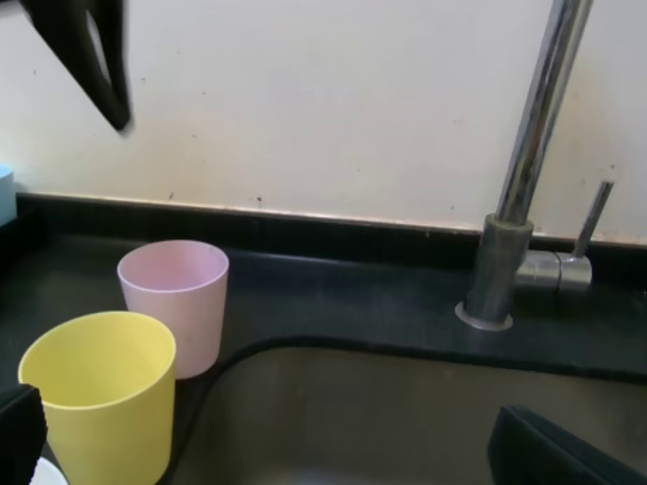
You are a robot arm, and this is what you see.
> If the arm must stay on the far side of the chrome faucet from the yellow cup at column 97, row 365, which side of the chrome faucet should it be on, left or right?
right
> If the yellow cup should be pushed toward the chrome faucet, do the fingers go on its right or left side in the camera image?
left
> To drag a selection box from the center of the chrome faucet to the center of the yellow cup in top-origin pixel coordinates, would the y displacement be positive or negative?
positive
